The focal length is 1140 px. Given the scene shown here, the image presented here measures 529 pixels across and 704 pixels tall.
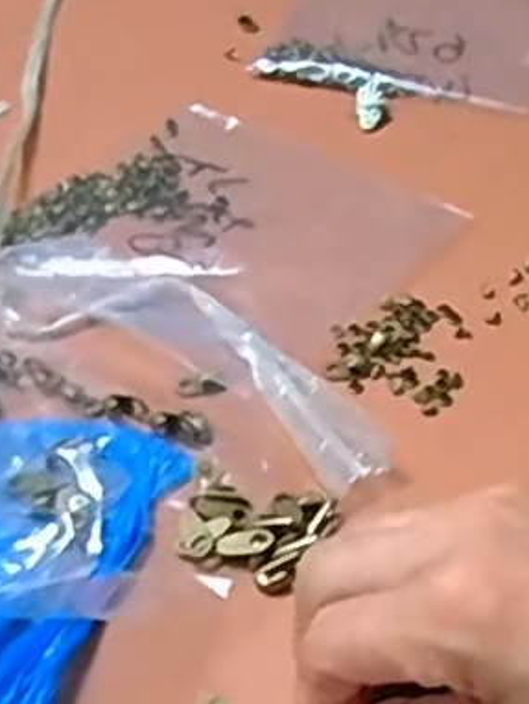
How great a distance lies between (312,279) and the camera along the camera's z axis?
44.3cm

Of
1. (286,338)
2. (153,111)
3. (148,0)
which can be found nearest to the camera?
(286,338)

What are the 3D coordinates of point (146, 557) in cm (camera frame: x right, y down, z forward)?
(-3.5, 6.2, 34.0)

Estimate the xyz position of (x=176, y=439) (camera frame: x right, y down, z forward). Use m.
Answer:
(-0.029, 0.029, 0.381)

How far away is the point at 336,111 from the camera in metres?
0.535

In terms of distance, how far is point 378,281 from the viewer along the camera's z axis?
0.443 metres

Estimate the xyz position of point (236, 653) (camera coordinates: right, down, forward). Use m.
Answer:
(-0.008, 0.085, 0.319)

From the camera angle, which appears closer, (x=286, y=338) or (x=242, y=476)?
(x=242, y=476)

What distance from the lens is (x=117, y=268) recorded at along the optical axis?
450mm

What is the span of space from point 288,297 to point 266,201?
0.066 metres

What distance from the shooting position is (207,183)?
0.496 metres

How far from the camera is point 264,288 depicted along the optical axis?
1.433ft

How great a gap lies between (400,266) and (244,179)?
0.294ft

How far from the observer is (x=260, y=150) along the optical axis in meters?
0.515

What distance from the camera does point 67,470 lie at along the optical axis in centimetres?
37.0

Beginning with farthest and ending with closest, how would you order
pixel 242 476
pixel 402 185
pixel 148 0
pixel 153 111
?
pixel 148 0 > pixel 153 111 > pixel 402 185 > pixel 242 476

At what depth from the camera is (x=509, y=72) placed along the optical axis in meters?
0.547

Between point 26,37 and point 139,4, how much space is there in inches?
2.79

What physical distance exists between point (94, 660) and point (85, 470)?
7.2 cm

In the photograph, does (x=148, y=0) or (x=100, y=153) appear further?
(x=148, y=0)

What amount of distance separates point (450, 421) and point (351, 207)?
0.414 ft

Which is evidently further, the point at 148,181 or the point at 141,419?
the point at 148,181

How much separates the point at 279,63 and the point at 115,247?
0.152 metres
